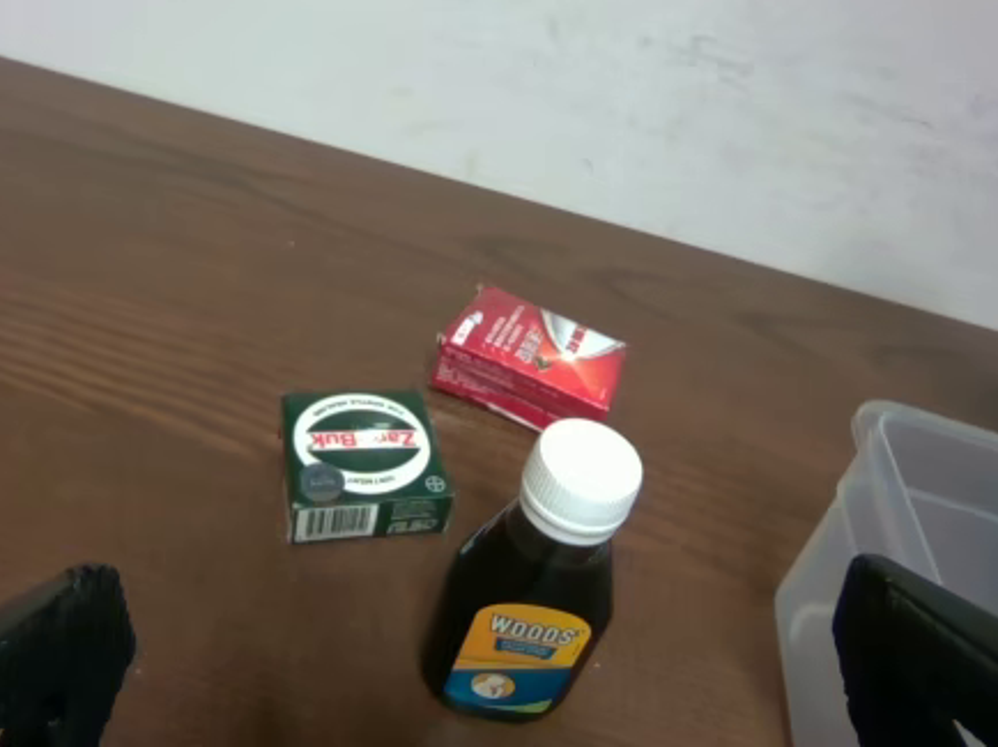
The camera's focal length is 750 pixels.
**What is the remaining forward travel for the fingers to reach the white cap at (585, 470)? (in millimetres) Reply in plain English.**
The forward offset of the white cap at (585, 470) from the gripper's fingertips along the gripper's pointing direction is 89 mm.

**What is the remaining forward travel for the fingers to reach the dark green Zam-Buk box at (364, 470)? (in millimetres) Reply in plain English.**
The forward offset of the dark green Zam-Buk box at (364, 470) from the gripper's fingertips along the gripper's pointing direction is 169 mm.

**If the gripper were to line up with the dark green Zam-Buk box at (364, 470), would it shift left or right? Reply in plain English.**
Measured against the claw, the dark green Zam-Buk box at (364, 470) lies left.

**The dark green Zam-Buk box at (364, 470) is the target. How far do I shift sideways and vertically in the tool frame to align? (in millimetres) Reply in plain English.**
The in-plane displacement from the gripper axis to the dark green Zam-Buk box at (364, 470) amounts to 39 mm to the left and 104 mm down.

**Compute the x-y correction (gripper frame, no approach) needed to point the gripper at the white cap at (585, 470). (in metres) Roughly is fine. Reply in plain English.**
To line the gripper up with the white cap at (585, 470) in its own frame, it should move 0.03 m to the right and 0.05 m down.

